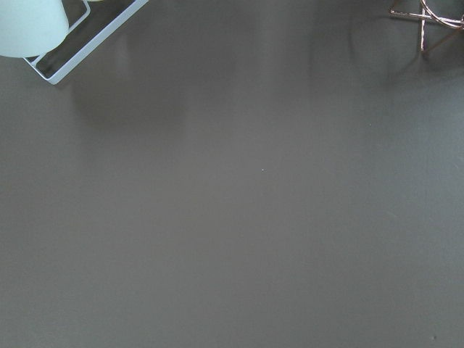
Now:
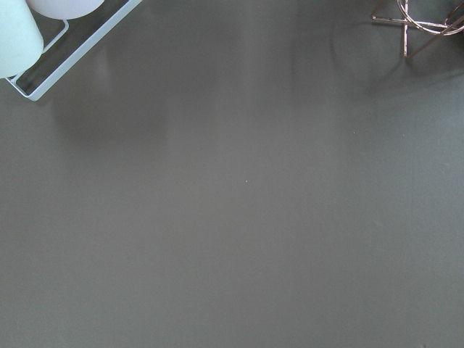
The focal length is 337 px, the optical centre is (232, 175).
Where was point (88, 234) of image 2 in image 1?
[103, 218]
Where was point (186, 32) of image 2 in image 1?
[206, 21]
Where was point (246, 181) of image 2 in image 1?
[261, 170]
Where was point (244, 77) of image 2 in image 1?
[262, 66]
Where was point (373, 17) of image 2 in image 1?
[391, 11]
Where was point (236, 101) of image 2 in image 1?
[254, 90]
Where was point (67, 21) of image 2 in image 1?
[89, 4]
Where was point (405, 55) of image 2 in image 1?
[422, 50]
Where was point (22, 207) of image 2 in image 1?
[38, 189]
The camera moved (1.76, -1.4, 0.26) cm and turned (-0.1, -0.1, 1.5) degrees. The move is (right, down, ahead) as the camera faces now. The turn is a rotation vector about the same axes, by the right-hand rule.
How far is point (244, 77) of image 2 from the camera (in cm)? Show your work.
Match in image 1: (262, 66)
Lens distortion: small
Without the rotation = (262, 66) rotated by (0.1, 0.1, -1.5) degrees = (260, 65)
Shift in x = 260 − 244 = 16 px
Pixels from centre = 260 − 232 = 28 px
Depth = (focal length × move right − pixels from centre × move ahead) ÷ shift = (337 × 1.76 − 28 × 0.26) ÷ 16 = (593.12 − 7.28) ÷ 16 = 585.84 ÷ 16 = 36.6 cm
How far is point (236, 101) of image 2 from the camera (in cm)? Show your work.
Match in image 1: (254, 90)
Lens distortion: small
Without the rotation = (254, 90) rotated by (0.1, 0.1, -1.5) degrees = (252, 89)
Shift in x = 252 − 236 = 16 px
Pixels from centre = 252 − 232 = 20 px
Depth = (focal length × move right − pixels from centre × move ahead) ÷ shift = (337 × 1.76 − 20 × 0.26) ÷ 16 = (593.12 − 5.2) ÷ 16 = 587.92 ÷ 16 = 36.7 cm
